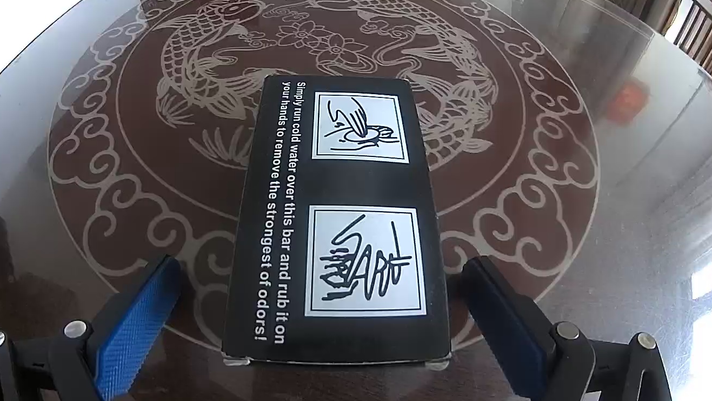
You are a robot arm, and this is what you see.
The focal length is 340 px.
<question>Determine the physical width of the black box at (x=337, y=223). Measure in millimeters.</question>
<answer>60 mm</answer>
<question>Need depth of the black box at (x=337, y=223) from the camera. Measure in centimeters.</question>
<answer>9.8 cm</answer>
